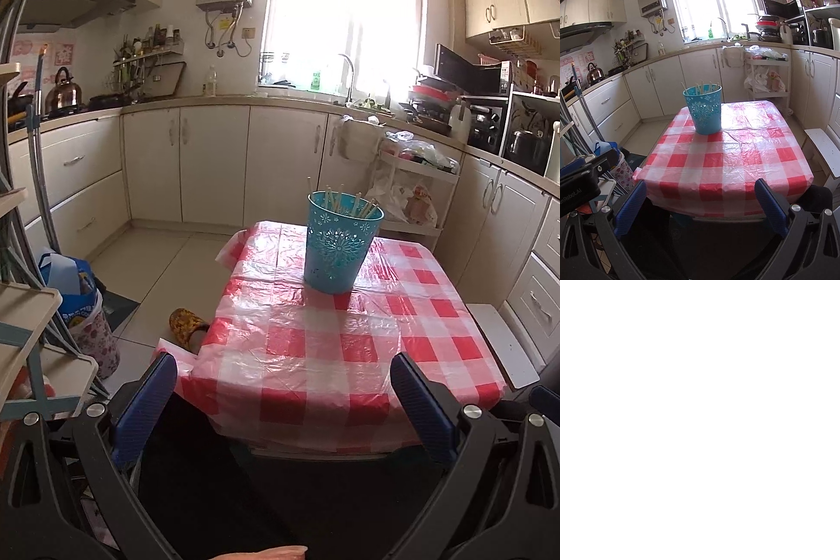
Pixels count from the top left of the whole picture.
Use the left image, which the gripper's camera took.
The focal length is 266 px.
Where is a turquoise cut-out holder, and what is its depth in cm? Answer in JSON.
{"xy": [342, 246], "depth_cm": 42.4}
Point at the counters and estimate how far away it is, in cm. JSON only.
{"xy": [82, 116], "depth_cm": 77.2}
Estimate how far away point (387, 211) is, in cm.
105.5
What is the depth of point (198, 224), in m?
1.461
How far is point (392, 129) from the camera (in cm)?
103.3
